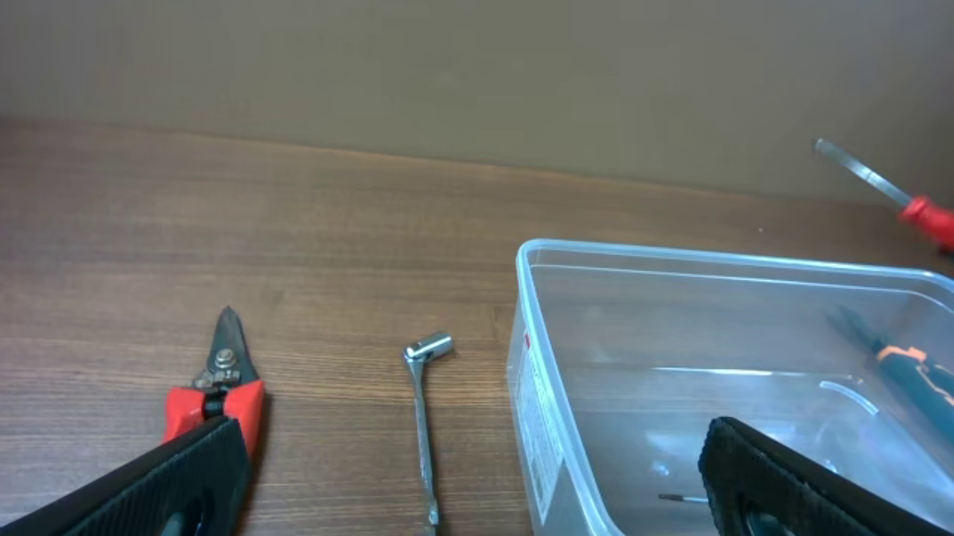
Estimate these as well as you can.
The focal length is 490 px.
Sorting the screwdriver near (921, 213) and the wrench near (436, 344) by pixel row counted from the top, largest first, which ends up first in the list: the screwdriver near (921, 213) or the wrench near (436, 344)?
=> the wrench
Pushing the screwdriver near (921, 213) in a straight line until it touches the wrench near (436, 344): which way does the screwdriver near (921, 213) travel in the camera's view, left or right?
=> left
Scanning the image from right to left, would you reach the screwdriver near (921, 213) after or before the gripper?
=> before
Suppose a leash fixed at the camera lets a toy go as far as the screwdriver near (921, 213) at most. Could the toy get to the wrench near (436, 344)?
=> no
